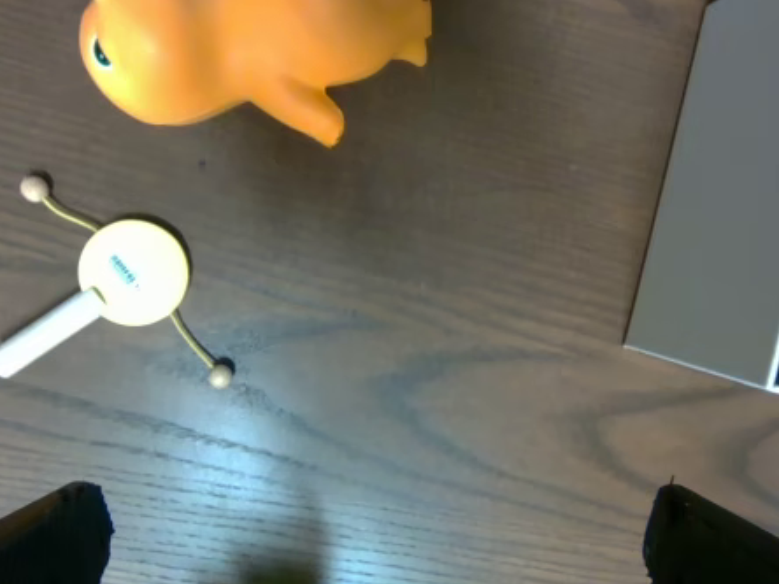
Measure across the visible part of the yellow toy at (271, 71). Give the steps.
Actual span ≈ 11.5 cm
Edge pixels: (88, 71), (378, 71)
Span in pixels = 378 - 88 = 290 px
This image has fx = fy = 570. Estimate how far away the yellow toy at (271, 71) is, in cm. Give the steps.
Distance = focal length · actual span / span in pixels = 570 · 11.5 / 290 = 22.6 cm
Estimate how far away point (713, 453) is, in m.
0.327
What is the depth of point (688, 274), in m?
0.269
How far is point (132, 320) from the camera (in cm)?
27.2
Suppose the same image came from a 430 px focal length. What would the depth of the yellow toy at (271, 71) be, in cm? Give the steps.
Distance = focal length · actual span / span in pixels = 430 · 11.5 / 290 = 17.1 cm
